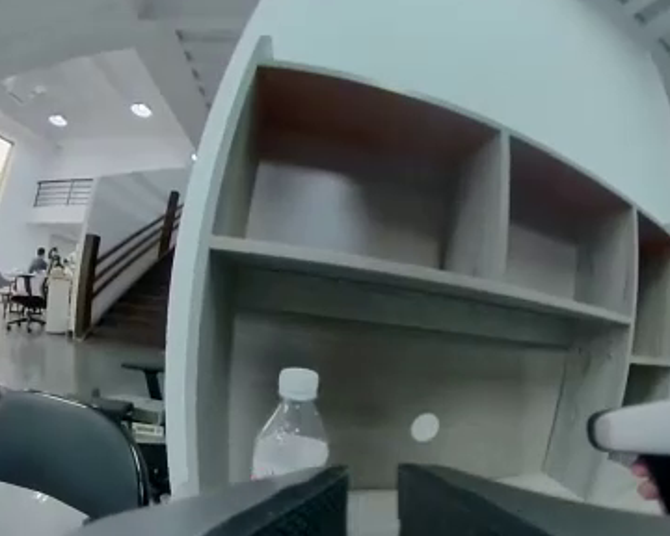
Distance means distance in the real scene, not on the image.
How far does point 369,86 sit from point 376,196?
157 mm

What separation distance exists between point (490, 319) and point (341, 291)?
0.246 meters

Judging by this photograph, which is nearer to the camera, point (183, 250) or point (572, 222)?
point (183, 250)

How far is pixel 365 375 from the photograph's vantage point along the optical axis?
0.381 meters

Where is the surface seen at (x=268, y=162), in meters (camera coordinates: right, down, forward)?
(-0.096, -0.153, 0.411)

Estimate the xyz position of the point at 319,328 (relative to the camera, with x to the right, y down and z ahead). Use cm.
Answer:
(-2.3, 8.3, 38.4)

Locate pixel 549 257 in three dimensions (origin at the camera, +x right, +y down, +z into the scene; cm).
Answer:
(38.9, -3.6, 43.5)

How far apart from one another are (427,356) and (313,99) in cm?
38.3

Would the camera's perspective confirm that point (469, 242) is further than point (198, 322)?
Yes

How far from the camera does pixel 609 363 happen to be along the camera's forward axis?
0.316m

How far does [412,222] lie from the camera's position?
42.1cm

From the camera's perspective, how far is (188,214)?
38.9 cm

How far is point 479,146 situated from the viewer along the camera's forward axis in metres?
0.350

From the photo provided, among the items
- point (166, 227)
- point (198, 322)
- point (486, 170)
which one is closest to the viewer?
point (198, 322)

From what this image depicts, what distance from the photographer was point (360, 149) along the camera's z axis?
42.4 centimetres

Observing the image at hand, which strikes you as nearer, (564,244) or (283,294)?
(283,294)

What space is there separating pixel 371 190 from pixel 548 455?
60.6 centimetres

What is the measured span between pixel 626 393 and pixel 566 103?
0.704 m

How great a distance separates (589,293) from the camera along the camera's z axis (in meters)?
0.398

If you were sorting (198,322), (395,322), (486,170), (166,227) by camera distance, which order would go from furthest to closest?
1. (166,227)
2. (395,322)
3. (486,170)
4. (198,322)

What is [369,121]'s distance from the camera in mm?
363

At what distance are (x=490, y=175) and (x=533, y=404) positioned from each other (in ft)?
1.357

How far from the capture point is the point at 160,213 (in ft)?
15.059
